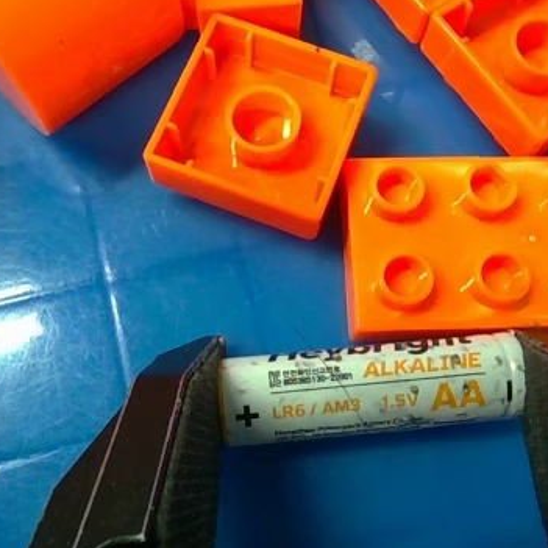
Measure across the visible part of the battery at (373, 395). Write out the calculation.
Physical size ≈ 1.4 cm
Endpoints: (369, 346), (377, 431)
Size in the image = √((377 − 369)² + (431 − 346)²) = 85 px
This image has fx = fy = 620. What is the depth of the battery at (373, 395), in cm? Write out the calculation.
Distance from the camera = focal length × physical size / size in the image = 620 × 1.4 / 85 = 10.2 cm
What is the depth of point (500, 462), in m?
0.105
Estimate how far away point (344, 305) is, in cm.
11.2
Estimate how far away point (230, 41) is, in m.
0.110
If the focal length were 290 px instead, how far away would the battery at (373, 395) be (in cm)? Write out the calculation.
Distance from the camera = focal length × physical size / size in the image = 290 × 1.4 / 85 = 4.8 cm
